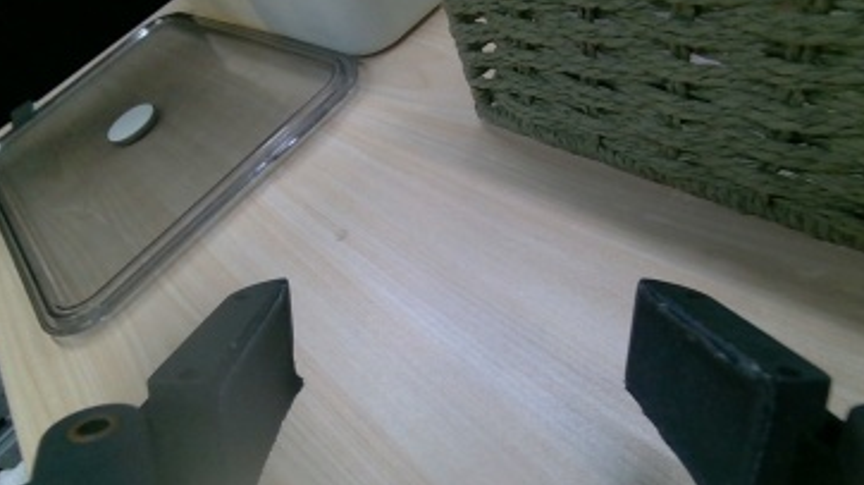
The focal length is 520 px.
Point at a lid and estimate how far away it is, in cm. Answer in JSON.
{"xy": [158, 137], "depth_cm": 32.3}
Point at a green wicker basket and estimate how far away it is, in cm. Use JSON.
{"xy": [743, 94], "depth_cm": 12.9}
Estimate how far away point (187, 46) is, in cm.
39.8
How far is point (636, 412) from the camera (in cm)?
13.4
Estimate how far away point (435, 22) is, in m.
0.286
